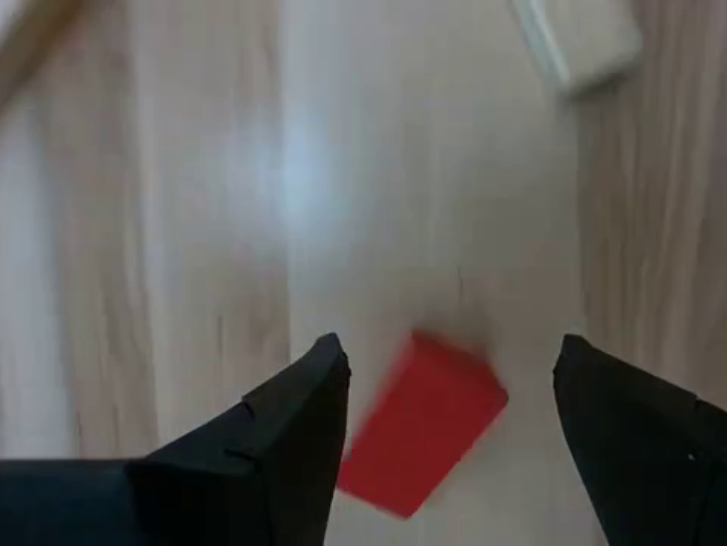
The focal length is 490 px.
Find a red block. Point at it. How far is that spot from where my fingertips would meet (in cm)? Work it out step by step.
Where the fingertips would meet: pixel (450, 364), depth ≈ 11.0 cm
Red block: pixel (420, 422), depth ≈ 14.3 cm
Ahead = object depth - fingertip depth = 14.3 - 11.0 = 3.3 cm
Right of the fingertips ≈ -0.6 cm
Down from the fingertips ≈ 2.3 cm
Straight-line distance = √(ahead² + right² + down²) = √(3.3² + (-0.6)² + 2.3²) = 4.1 cm
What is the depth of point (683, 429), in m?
0.065
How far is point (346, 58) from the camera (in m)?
0.141
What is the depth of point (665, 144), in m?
0.148
